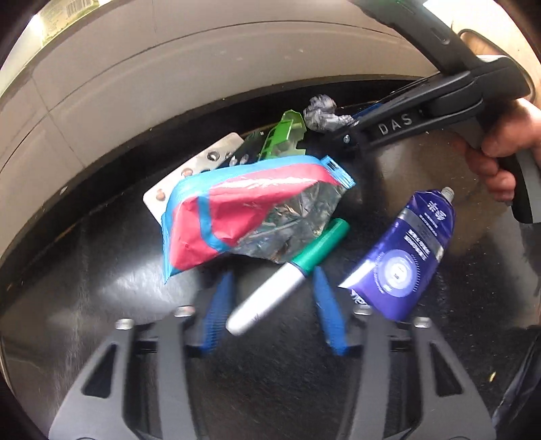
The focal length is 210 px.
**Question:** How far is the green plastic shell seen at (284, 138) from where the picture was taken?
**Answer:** 6.0 inches.

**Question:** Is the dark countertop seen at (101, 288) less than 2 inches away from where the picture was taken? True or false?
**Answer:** False.

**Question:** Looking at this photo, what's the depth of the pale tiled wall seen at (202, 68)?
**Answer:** 5.7 inches.

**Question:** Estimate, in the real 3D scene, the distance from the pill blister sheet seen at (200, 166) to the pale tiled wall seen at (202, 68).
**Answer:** 3.8 inches.

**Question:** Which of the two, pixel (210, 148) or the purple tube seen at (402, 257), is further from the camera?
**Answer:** Pixel (210, 148).

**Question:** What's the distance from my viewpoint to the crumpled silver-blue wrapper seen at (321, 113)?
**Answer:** 7.0 inches.

